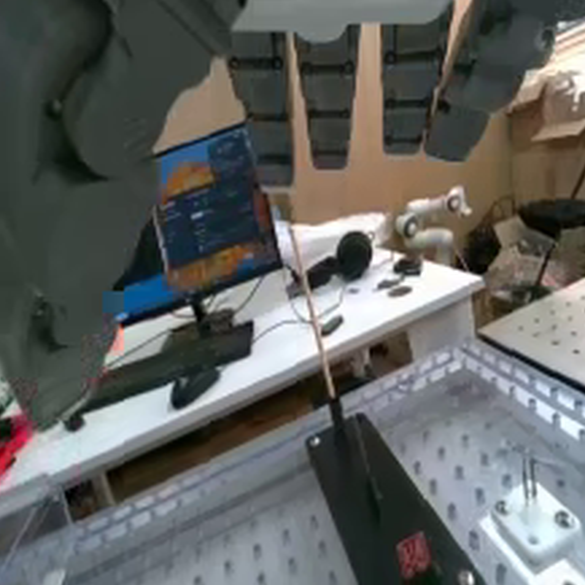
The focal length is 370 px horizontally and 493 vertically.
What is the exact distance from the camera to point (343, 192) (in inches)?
106.46

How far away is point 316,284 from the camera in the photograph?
1.08m

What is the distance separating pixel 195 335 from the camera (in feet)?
3.36

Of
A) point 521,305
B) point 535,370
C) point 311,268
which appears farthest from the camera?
point 521,305

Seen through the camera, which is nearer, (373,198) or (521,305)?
(521,305)

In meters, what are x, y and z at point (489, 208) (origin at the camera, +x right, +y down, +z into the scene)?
(1.634, -0.523, 3.011)

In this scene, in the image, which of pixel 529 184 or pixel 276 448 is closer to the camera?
pixel 276 448

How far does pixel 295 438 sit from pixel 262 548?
0.12 m

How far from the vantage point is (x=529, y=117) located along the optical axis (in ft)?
9.24

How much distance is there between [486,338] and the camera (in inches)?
18.39

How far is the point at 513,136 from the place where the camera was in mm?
2966

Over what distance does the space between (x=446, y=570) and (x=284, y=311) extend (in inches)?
31.12

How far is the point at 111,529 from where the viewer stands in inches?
14.92

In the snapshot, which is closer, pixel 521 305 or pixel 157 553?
pixel 157 553

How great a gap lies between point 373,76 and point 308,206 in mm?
859

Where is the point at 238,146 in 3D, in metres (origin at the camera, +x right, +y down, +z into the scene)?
(-0.148, -0.302, 1.018)

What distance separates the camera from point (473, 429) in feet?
1.10

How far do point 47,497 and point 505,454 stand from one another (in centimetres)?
42.4

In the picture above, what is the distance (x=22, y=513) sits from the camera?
0.36m

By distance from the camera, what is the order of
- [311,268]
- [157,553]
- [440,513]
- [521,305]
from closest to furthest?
[440,513]
[157,553]
[311,268]
[521,305]

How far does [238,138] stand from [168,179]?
0.688 ft

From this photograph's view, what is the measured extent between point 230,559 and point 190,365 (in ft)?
1.85

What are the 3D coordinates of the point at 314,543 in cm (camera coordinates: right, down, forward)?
(1.7, 14.9, 29.0)
